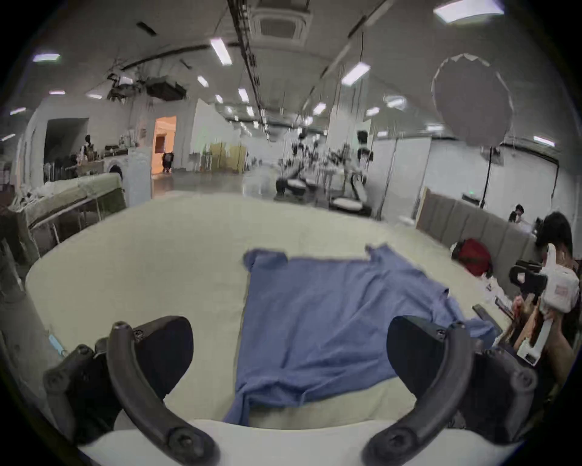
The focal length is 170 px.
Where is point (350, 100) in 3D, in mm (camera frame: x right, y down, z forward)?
(2131, -4743, 4732)

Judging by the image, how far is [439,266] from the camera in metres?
0.610

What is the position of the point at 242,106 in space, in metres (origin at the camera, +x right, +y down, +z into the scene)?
(-2.206, -5.803, 6.301)

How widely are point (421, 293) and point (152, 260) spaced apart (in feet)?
2.448

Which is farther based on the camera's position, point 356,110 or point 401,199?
point 356,110

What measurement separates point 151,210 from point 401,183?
360.3 cm

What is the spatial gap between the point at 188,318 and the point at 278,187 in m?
3.845

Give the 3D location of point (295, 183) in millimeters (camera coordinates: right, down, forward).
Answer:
(96, -1150, 3844)

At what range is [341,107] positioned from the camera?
4.896 meters

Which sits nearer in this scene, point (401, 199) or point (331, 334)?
point (331, 334)

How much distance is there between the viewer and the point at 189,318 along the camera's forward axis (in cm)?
23.6

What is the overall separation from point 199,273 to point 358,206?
2.647 meters

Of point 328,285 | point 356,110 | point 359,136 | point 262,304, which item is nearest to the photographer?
point 262,304

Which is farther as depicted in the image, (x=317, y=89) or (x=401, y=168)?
(x=317, y=89)

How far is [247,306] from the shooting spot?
292mm

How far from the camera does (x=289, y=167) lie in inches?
153.50

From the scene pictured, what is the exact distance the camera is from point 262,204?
39.74 inches

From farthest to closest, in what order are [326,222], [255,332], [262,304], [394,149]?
[394,149] → [326,222] → [262,304] → [255,332]

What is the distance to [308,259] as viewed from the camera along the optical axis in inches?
19.53

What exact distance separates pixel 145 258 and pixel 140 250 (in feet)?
0.179

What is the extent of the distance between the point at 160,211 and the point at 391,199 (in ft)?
11.932

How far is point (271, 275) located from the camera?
0.392m

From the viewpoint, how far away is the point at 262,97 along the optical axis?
628.7cm
